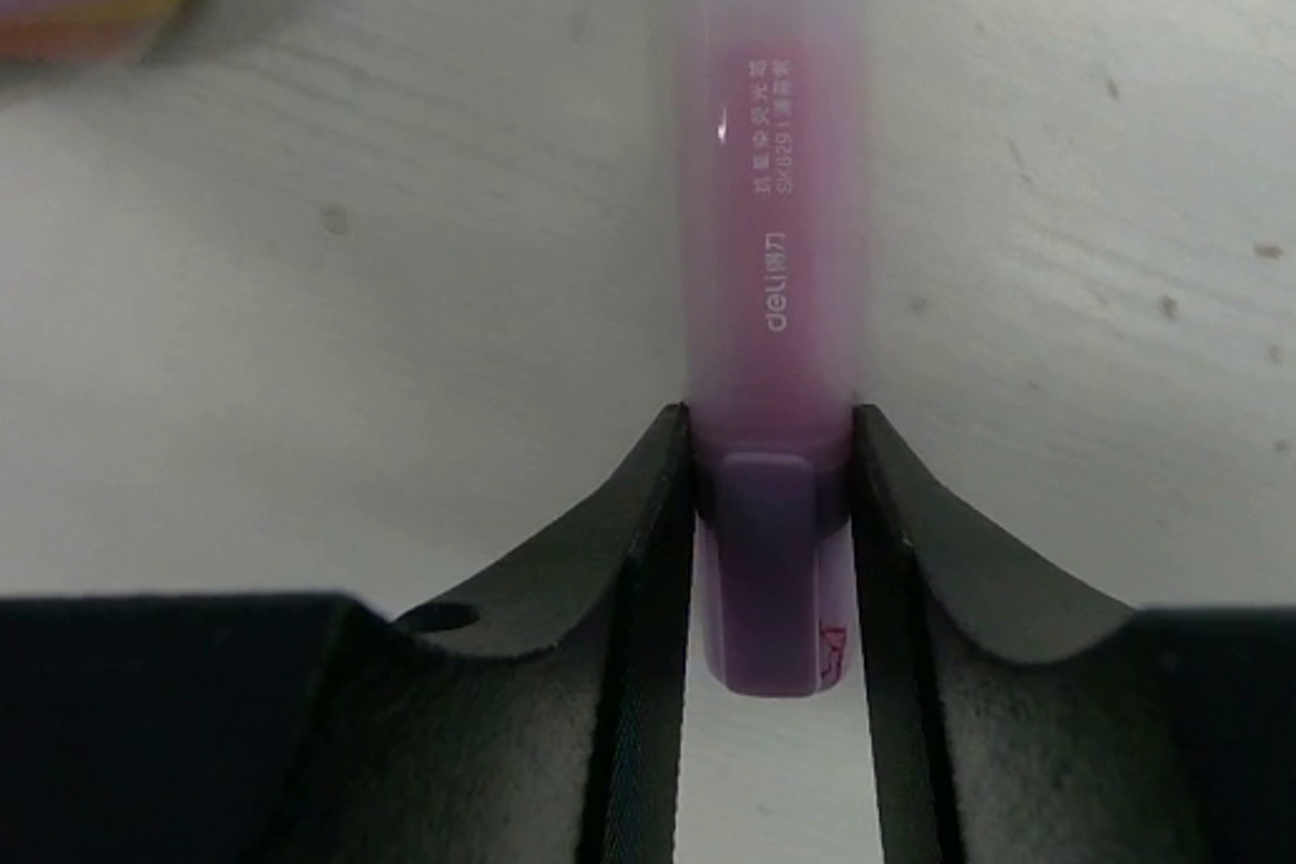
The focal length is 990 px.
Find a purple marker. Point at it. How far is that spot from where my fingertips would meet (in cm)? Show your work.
Where the fingertips would meet: pixel (777, 413), depth ≈ 14.9 cm
Purple marker: pixel (769, 38), depth ≈ 12.0 cm
Forward = object depth − fingertip depth = 12.0 − 14.9 = -2.9 cm
Right of the fingertips ≈ -0.1 cm
Down from the fingertips ≈ -4.9 cm
Straight-line distance = √(forward² + right² + down²) = √((-2.9)² + (-0.1)² + (-4.9)²) = 5.7 cm
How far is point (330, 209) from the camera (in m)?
0.143
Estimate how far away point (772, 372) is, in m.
0.132
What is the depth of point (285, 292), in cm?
14.8
